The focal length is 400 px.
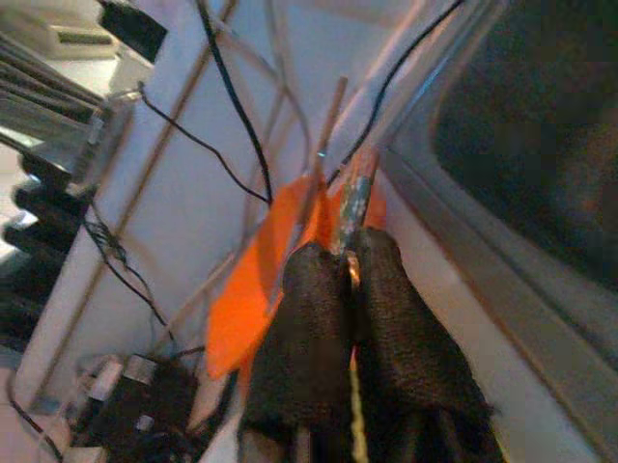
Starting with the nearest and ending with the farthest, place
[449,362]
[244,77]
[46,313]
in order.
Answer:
[449,362]
[244,77]
[46,313]

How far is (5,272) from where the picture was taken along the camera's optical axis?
550 millimetres

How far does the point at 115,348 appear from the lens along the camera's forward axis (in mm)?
574

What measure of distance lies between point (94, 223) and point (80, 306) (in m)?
0.151

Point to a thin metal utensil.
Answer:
(354,198)

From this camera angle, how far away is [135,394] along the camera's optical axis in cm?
49.3

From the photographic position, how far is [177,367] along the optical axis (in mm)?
544

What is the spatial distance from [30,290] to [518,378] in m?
0.632

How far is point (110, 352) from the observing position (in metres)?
0.576

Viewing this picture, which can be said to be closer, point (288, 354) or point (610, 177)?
point (288, 354)

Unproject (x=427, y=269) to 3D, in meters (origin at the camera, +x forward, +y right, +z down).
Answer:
(0.229, 0.068, 0.021)

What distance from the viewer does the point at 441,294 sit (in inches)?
8.12

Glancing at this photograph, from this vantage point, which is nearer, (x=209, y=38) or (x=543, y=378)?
(x=543, y=378)

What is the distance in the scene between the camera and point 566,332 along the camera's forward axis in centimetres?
13.7

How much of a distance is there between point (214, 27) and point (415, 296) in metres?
0.374

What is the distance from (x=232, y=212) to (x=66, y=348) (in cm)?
33.8

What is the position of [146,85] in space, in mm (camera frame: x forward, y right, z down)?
(396, -169, -153)

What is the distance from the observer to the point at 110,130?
0.388 metres
